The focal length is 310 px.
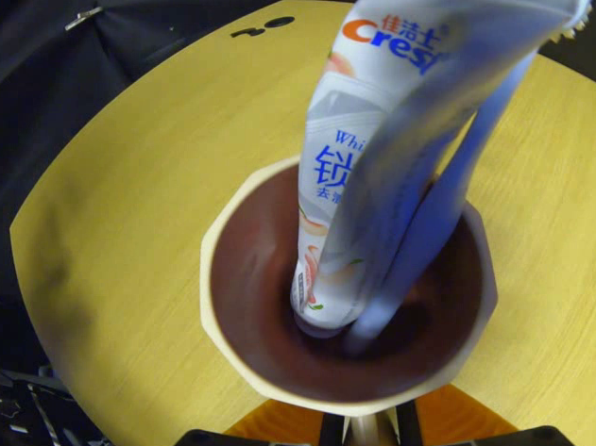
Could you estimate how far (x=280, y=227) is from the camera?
0.105 m

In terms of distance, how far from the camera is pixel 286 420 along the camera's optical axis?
0.086 m

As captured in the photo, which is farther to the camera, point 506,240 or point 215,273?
point 506,240

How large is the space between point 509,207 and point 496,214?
0.014 m

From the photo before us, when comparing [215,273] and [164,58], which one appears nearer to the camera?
[215,273]

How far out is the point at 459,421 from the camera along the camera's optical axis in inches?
2.69

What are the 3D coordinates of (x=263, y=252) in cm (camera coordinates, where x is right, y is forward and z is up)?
(-1.2, 10.1, -1.1)

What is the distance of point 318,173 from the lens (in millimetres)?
70

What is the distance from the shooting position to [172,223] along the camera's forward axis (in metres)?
0.262

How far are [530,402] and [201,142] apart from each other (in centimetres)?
38.4

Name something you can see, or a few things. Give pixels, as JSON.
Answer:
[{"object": "toothbrush", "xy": [466, 150]}, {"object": "toothpaste", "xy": [385, 132]}, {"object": "cup", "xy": [315, 373]}]

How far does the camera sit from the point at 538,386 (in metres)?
0.125

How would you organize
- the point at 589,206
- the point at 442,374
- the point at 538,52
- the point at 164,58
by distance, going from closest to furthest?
the point at 442,374 < the point at 589,206 < the point at 538,52 < the point at 164,58

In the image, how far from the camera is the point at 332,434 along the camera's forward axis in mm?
76

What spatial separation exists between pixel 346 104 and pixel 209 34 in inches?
24.83

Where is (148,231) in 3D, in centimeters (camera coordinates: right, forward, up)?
(-14.4, 26.6, -0.7)

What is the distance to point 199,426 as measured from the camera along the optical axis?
6.94 inches

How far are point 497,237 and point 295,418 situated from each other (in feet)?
0.593
